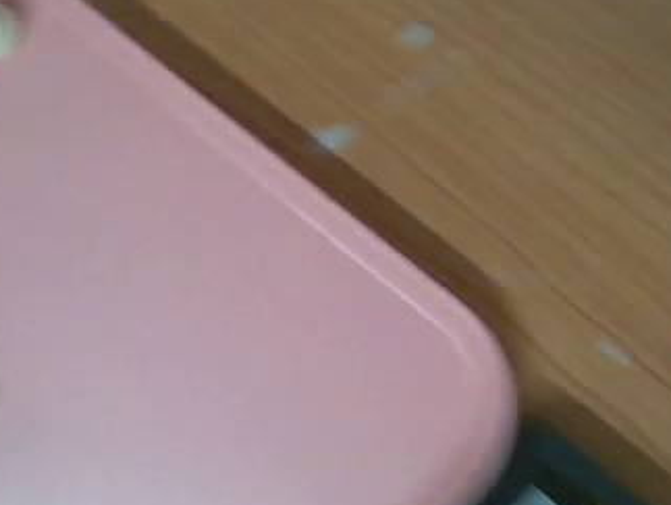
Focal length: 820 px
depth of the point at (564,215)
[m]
about 0.234 metres
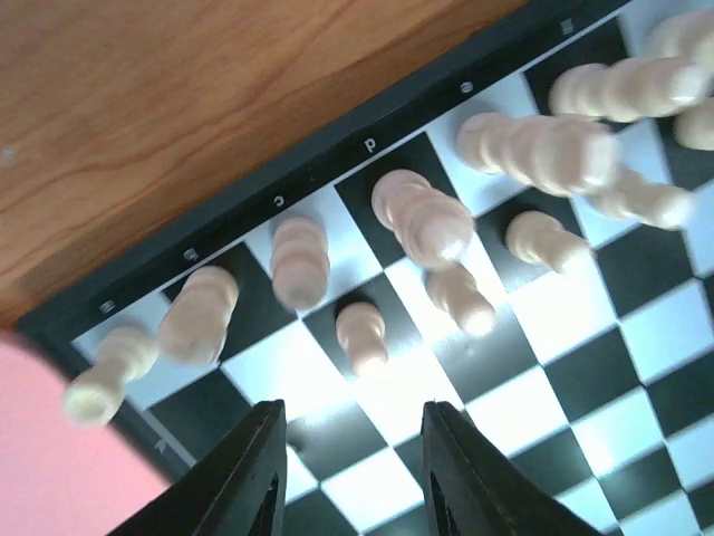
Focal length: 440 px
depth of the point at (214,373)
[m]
about 0.147 metres
